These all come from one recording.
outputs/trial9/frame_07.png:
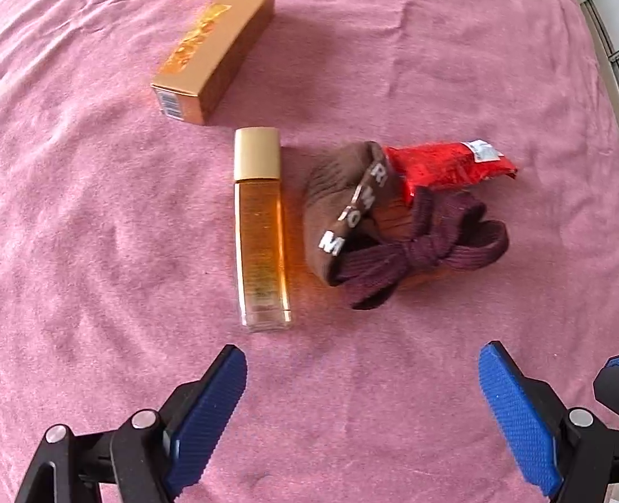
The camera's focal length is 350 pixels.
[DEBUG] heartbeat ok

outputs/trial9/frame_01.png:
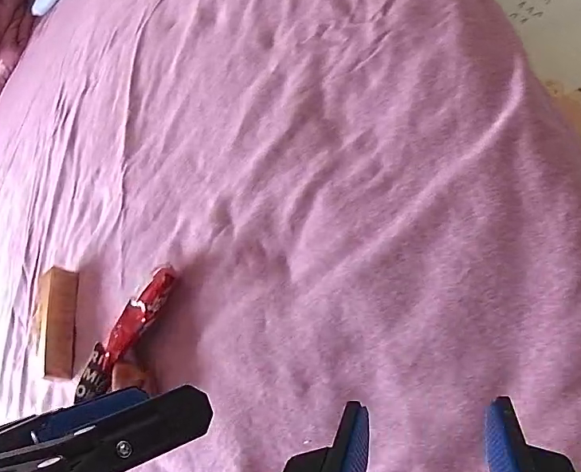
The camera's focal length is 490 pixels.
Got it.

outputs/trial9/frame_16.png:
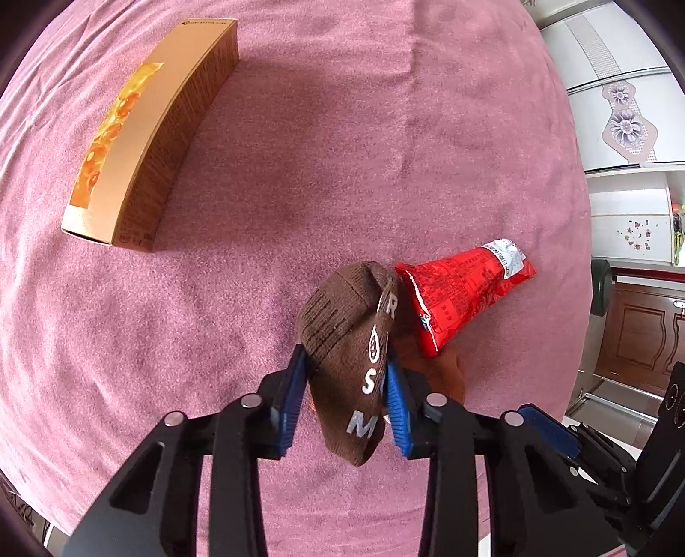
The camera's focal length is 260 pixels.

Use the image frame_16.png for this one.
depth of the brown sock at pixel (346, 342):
104 mm
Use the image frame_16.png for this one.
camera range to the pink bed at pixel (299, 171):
122 mm
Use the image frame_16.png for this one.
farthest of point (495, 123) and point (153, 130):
point (495, 123)
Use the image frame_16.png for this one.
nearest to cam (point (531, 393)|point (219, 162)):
point (219, 162)
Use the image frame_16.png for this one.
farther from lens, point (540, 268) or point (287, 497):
point (540, 268)
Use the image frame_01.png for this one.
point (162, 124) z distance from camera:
501 mm
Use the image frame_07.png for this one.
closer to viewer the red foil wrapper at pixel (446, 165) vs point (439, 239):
point (439, 239)
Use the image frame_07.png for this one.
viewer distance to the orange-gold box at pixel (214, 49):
193 mm
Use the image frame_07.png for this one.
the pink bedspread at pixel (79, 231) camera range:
199 mm
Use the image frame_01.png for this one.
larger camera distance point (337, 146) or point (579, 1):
point (579, 1)
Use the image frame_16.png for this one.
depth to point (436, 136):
144 mm
